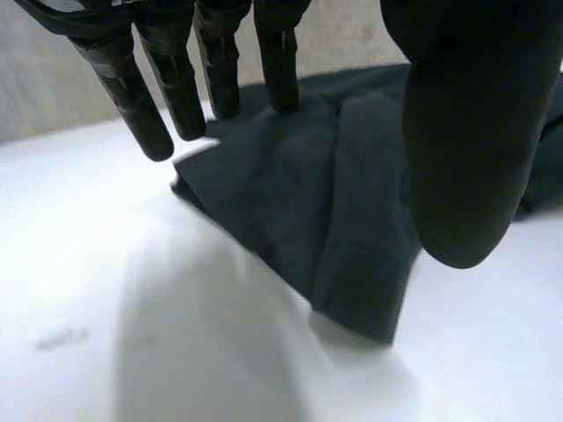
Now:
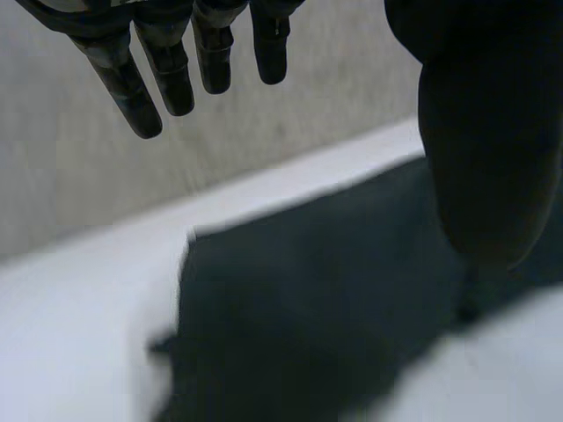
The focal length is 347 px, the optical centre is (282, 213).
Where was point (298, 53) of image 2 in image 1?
out of view
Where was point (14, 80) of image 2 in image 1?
out of view
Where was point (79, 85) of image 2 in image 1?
out of view
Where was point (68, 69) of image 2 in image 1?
out of view
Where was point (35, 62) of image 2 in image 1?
out of view
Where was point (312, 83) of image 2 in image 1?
out of view
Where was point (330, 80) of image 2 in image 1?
out of view
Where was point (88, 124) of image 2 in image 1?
out of view
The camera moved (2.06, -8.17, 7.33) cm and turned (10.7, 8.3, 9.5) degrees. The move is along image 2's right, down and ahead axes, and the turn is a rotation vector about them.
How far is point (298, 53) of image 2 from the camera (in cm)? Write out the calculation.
Match in image 1: out of view, so can't triangulate
Depth by eye ≈ 70.7 cm
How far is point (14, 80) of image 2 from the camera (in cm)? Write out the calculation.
Match in image 1: out of view, so can't triangulate
Depth by eye ≈ 50.2 cm
